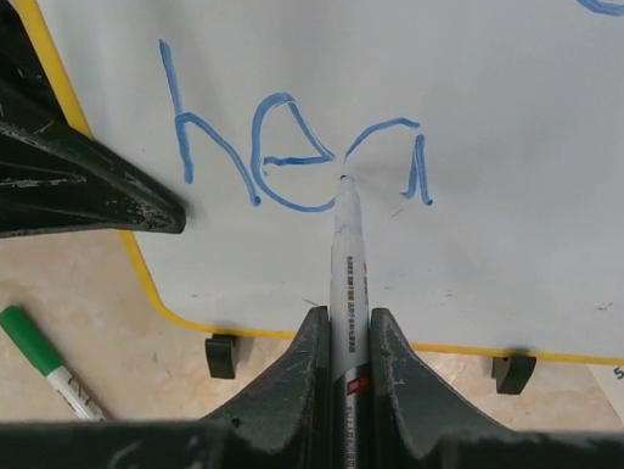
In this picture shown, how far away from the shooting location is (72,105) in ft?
0.586

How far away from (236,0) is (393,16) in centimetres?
4.2

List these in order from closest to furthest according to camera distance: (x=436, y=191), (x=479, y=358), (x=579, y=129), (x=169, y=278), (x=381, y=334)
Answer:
(x=381, y=334) < (x=579, y=129) < (x=436, y=191) < (x=169, y=278) < (x=479, y=358)

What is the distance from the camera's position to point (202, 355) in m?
0.299

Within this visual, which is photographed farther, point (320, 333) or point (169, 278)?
point (169, 278)

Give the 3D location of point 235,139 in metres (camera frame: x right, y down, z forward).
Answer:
(-0.025, -0.031, 0.179)

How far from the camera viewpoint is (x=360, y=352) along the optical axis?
4.07 inches

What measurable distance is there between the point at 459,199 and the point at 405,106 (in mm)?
44

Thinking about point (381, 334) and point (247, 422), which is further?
point (381, 334)

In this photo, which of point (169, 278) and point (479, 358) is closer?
point (169, 278)

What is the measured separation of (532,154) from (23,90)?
170mm

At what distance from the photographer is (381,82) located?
0.512 feet

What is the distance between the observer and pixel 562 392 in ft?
0.926

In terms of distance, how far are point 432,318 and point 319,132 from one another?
0.117 m

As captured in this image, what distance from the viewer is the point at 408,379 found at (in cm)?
8.7

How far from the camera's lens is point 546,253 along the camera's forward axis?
203 mm

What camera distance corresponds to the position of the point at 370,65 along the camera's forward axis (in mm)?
152

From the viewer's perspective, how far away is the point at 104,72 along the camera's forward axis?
0.550 feet

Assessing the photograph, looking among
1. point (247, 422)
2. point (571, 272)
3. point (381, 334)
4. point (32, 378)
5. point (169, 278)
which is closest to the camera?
point (247, 422)

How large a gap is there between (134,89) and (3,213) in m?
0.078

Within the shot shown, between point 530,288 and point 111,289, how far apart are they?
0.221 m

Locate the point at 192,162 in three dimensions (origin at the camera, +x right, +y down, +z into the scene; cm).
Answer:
(-4.1, -2.5, 19.1)

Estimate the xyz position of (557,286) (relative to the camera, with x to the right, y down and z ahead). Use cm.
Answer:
(10.7, 2.3, 21.7)
